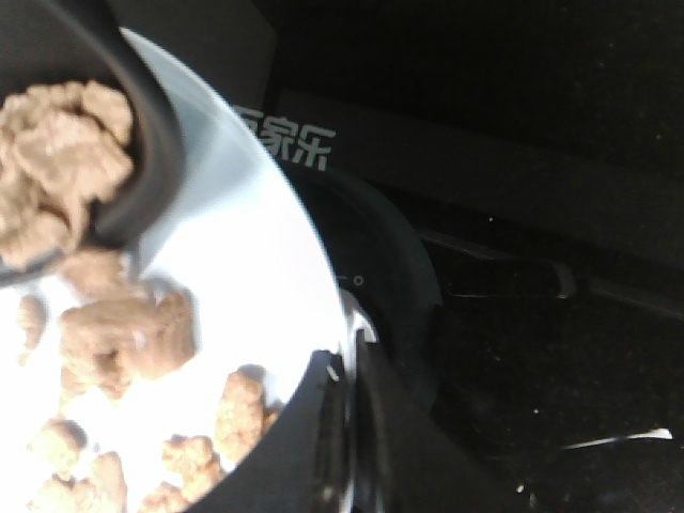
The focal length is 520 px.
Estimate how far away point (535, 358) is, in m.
0.164
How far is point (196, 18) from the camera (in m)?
0.212
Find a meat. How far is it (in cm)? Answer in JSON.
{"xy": [238, 430], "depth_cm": 13.9}
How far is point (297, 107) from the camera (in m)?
0.194
